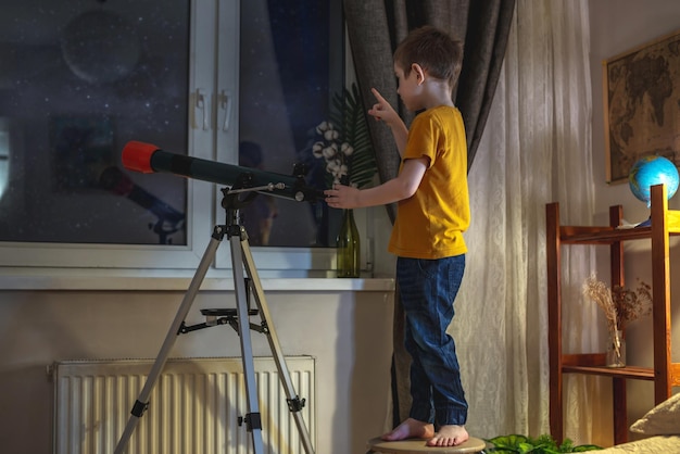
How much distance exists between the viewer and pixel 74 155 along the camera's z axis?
2.82m

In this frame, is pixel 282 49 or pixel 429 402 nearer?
pixel 429 402

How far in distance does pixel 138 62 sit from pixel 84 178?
434 mm

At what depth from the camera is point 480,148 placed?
296 cm

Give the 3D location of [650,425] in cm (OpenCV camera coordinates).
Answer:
(72, 46, 202)

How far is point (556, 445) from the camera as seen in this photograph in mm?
2643

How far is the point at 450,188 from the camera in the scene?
2178mm

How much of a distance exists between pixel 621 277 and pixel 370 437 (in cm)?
99

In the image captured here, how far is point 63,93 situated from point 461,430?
5.48 feet

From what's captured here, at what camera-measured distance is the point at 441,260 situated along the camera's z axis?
7.07ft

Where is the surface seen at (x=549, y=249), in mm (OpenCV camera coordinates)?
(684, 73, 2848)

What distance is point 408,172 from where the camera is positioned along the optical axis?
2.13 metres

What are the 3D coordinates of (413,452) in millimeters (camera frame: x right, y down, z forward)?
(169, 518, 2002)

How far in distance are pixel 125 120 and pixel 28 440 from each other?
1.06 m

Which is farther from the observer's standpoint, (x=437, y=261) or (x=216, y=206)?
(x=216, y=206)

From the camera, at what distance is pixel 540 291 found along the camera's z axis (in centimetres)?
293

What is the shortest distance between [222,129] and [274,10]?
50 centimetres

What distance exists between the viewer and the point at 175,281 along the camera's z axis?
267 centimetres

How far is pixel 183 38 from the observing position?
297 centimetres

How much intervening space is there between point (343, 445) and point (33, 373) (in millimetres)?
1005
